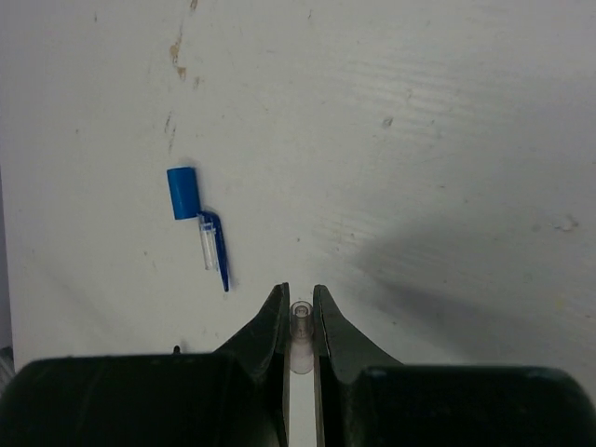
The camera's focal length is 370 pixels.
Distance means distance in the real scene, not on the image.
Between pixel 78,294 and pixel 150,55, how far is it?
0.245 m
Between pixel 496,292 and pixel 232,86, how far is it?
0.161 m
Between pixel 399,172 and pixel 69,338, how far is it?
0.398 m
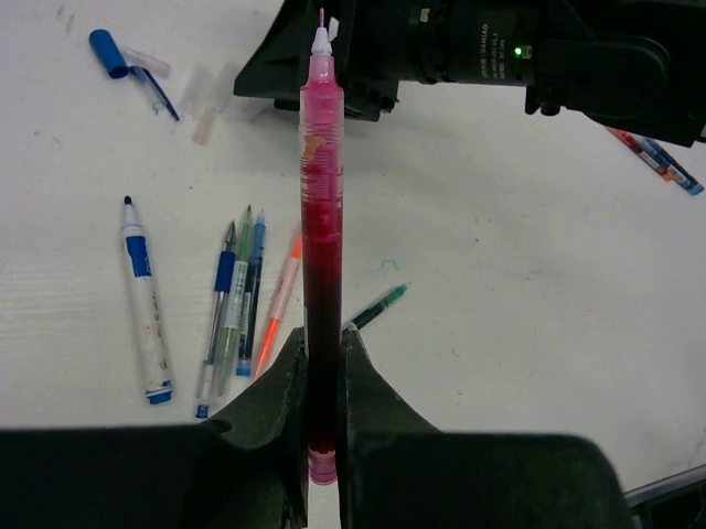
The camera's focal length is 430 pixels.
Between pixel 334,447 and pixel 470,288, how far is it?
0.295 m
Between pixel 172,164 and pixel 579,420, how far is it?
0.417 m
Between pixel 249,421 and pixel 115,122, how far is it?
0.305 m
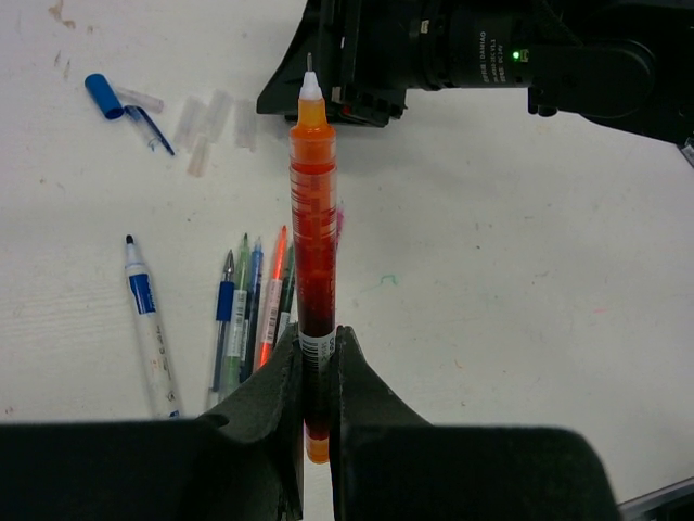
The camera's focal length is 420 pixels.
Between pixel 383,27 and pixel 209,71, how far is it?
0.170 m
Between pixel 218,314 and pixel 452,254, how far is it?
0.209 m
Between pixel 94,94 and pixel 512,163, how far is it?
0.376 m
